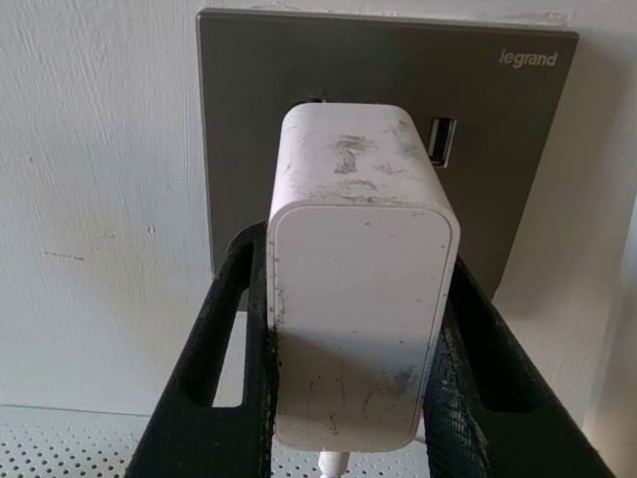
point 287,260 vs point 235,93, which is further away
=> point 235,93
From the camera, how far is point 509,357 (centimetres)? A rough figure will do.
=> 9
Compare point 541,350 with point 348,368: which one is closer to the camera?
=> point 348,368
For this image, determine the depth of point 92,247. Use centimetres. A rough figure will do.
=> 18
i need the depth for point 524,447
Use centimetres. A rough figure will do.
=> 7
distance point 235,93 and point 541,350
Use centimetres. A rough figure will do.
=> 15
